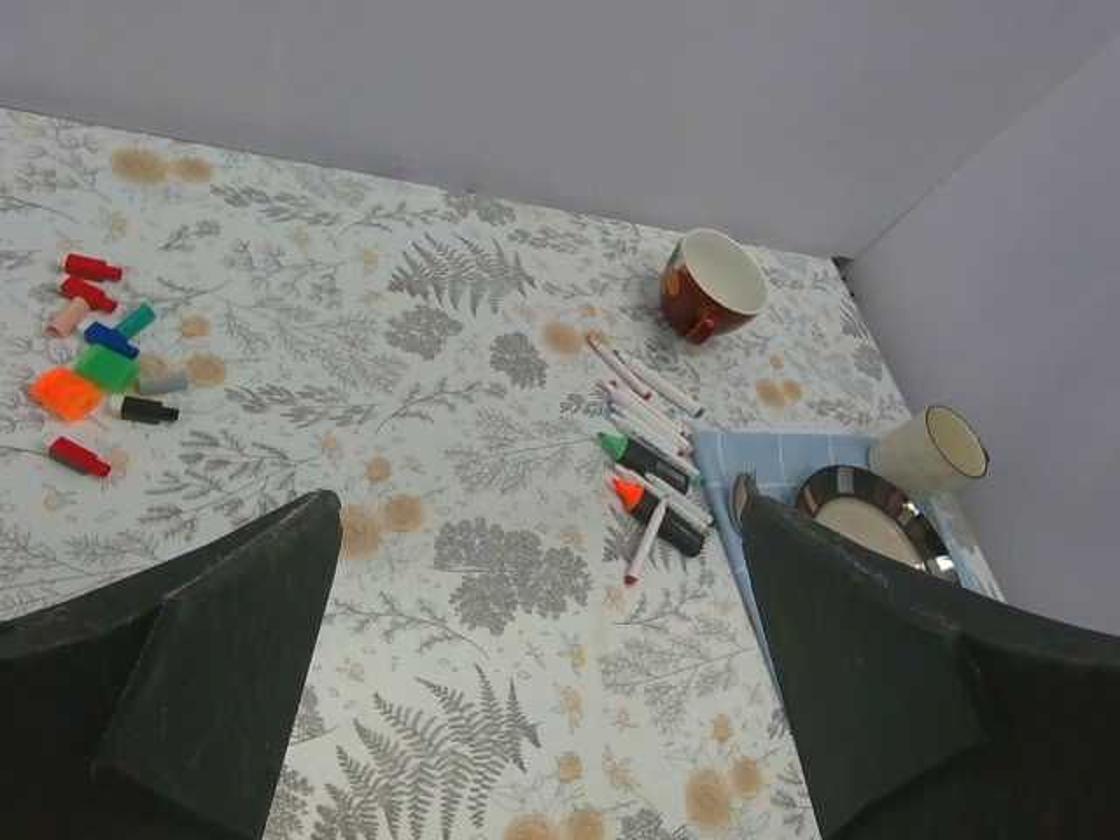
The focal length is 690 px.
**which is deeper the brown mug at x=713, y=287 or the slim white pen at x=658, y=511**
The brown mug.

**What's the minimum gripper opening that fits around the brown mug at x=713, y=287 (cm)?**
Approximately 10.3cm.

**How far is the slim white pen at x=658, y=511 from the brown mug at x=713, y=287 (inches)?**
Approximately 10.9in.

